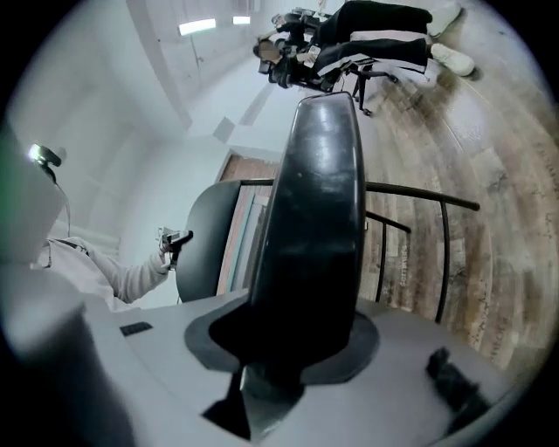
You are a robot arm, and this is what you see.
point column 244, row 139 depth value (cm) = 158.6
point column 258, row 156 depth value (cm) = 170.5
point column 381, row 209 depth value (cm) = 66.0
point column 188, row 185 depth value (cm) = 143.7
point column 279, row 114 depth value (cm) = 202.9
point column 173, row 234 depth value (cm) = 38.6
